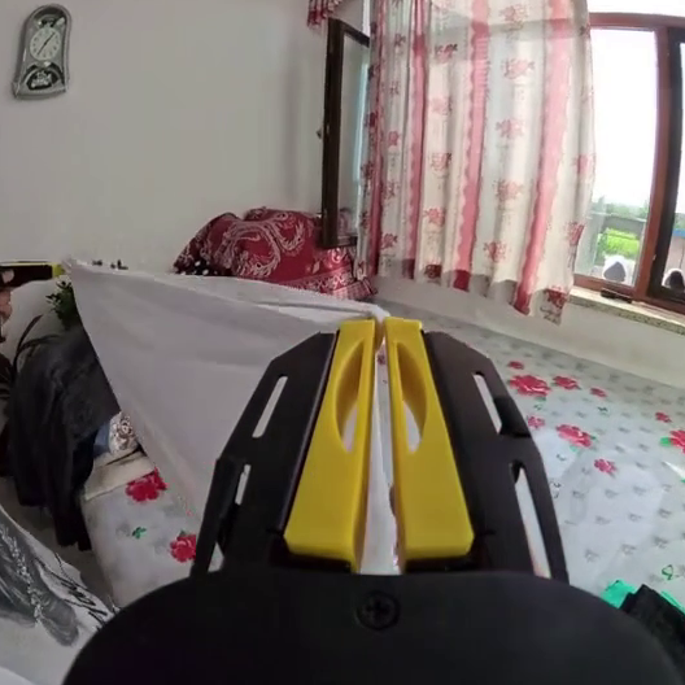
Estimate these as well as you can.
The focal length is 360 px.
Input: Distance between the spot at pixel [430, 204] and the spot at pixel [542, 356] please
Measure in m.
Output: about 1.09 metres
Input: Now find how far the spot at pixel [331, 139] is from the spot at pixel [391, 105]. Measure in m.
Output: about 0.46 metres
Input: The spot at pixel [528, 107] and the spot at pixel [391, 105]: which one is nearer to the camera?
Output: the spot at pixel [528, 107]
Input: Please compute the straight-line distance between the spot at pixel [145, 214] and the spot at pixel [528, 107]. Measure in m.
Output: about 2.23 metres
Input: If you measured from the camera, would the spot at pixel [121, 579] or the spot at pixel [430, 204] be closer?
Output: the spot at pixel [121, 579]
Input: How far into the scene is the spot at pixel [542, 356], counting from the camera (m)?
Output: about 1.81 metres
